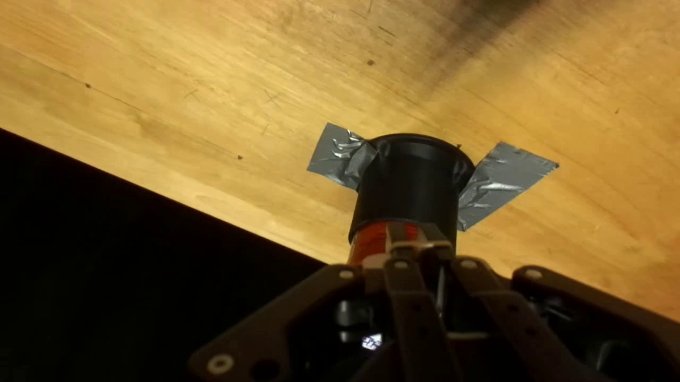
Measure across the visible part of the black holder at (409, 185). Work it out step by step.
True size: about 7.7 cm
Edge pixels: (358, 184), (459, 199)
Apparent size = sqrt((459 - 358)^2 + (199 - 184)^2) = 102 px
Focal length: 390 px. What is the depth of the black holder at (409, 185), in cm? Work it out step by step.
Distance = focal length * true size / apparent size = 390 * 7.7 / 102 = 29.4 cm
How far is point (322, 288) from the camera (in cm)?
11.2
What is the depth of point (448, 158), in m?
0.29
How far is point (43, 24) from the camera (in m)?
0.27
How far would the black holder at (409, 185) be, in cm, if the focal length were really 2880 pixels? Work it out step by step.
Distance = focal length * true size / apparent size = 2880 * 7.7 / 102 = 217.4 cm
